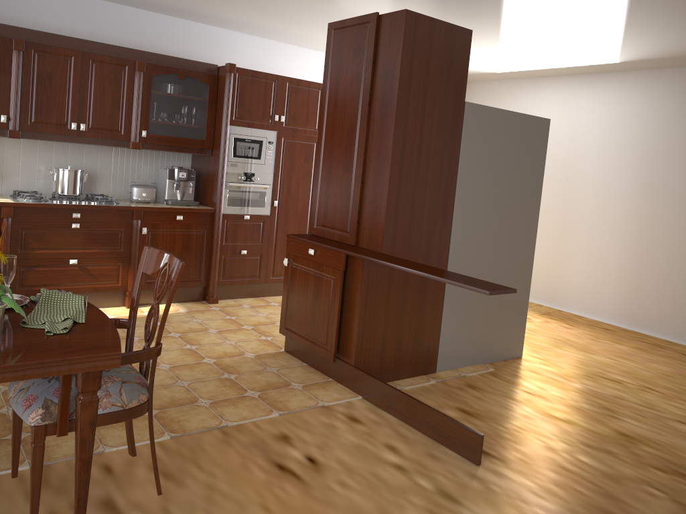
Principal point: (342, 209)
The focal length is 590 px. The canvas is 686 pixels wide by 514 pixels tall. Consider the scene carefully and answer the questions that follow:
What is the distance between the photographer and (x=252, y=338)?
4.19 metres

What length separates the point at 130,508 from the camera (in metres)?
2.12

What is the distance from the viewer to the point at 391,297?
138 inches

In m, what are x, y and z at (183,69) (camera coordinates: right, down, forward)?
(-1.31, -1.15, 4.87)

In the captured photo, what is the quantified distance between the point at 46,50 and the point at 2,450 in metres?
2.91

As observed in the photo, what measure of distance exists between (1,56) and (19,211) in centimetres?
108

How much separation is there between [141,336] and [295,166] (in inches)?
84.7

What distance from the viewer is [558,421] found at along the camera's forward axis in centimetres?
325

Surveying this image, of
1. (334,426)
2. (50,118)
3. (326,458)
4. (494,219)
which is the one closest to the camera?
(326,458)

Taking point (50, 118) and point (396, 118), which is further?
point (50, 118)

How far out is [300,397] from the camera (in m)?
3.23

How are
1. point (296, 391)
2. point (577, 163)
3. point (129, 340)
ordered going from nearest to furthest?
point (129, 340) < point (296, 391) < point (577, 163)

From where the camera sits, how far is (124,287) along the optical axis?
467 centimetres

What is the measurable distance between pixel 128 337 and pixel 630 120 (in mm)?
5231

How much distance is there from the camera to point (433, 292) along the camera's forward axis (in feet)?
12.2

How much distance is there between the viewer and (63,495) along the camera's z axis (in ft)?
7.08

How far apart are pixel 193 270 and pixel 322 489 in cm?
296

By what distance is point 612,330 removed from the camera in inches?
215

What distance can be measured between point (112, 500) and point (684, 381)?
150 inches

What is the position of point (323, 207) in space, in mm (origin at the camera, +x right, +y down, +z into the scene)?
(-125, -17, 3865)

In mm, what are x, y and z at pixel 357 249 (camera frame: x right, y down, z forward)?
(85, 233, 3483)

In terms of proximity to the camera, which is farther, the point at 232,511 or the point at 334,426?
the point at 334,426

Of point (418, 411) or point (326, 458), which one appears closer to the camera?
point (326, 458)
